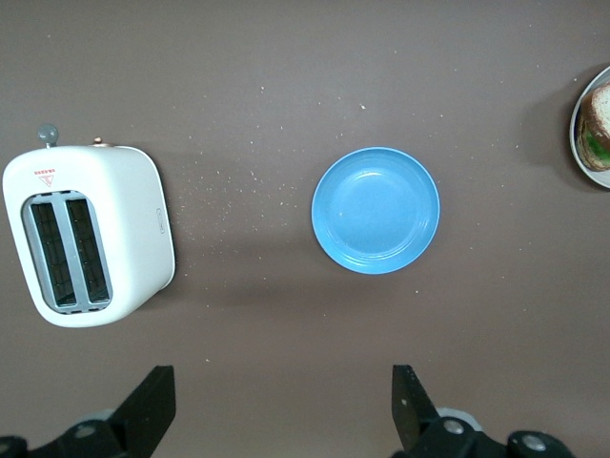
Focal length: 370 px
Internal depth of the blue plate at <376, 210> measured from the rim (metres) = 0.017
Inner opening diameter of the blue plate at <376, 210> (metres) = 0.186
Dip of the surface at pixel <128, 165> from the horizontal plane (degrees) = 90
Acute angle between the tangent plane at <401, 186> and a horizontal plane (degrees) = 6
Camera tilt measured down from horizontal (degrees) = 80
